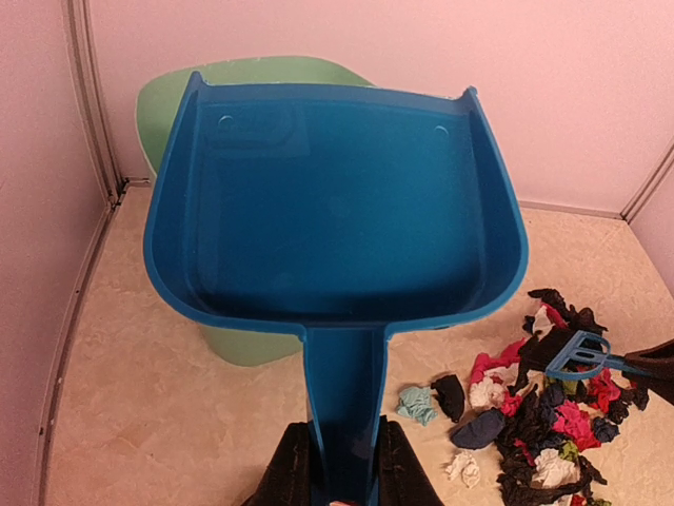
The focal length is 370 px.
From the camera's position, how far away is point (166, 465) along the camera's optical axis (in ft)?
1.003

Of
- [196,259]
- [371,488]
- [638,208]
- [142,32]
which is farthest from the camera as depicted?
[638,208]

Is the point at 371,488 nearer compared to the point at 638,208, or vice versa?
the point at 371,488

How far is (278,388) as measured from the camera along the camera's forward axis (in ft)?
1.265

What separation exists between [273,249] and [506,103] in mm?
578

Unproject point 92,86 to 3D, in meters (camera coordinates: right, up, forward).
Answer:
(-0.352, 0.238, 0.415)

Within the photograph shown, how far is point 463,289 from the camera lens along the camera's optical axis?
0.116 m

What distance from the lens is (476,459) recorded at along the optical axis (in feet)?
1.170

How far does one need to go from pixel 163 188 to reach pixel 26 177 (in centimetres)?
38.2

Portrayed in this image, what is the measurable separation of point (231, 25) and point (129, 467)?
0.531 m

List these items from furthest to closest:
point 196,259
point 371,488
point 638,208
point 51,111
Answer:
1. point 638,208
2. point 51,111
3. point 196,259
4. point 371,488

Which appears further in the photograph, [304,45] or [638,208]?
[638,208]

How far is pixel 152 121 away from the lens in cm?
28.3

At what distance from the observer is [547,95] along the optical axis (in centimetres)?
52.9

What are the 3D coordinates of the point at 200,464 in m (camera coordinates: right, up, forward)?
(-0.137, -0.211, 0.315)

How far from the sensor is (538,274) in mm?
567

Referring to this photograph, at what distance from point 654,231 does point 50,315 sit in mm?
1244

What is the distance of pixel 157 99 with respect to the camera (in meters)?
0.284

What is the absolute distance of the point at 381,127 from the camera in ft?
0.415

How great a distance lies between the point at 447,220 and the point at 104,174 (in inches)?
23.26

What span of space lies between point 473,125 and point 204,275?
108mm

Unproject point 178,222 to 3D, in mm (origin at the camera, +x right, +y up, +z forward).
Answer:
(-48, 9, 106)

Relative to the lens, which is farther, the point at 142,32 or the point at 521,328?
the point at 521,328
